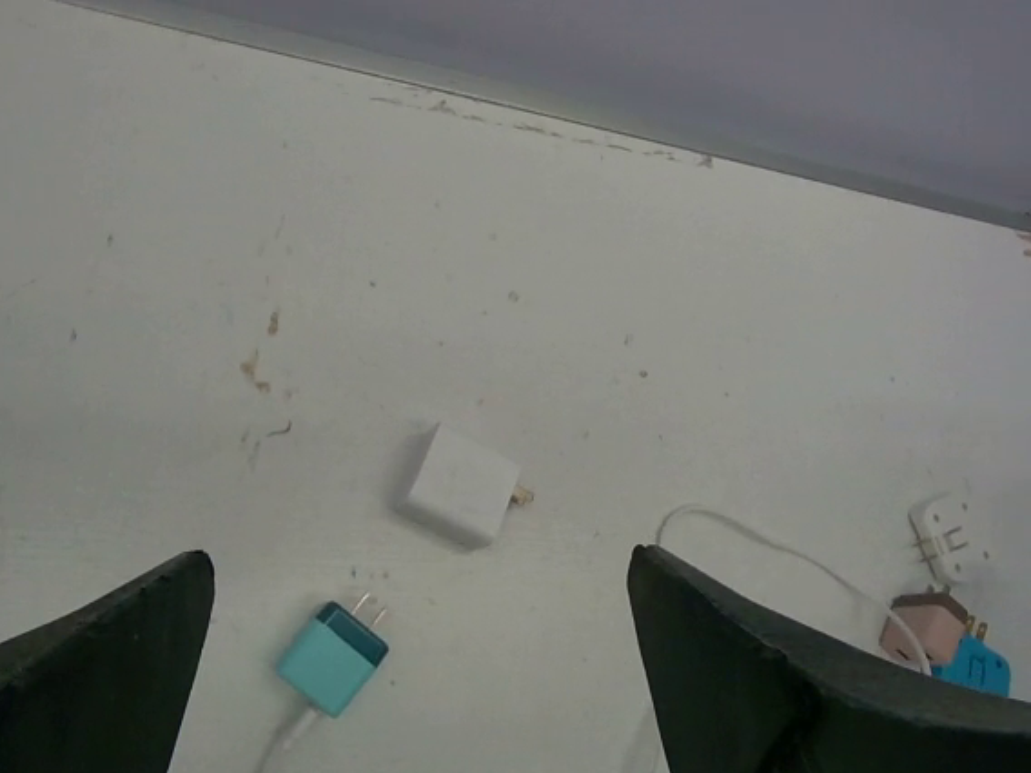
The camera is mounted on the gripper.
Operator: Sweeping sideways from the photo's centre, which direction gets you to the plug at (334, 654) before you hit the edge, left or right?
Robot: Left.
Operator: To drop the plug out of the shot soonest, which way should the camera pan, left or right?
Robot: Right.
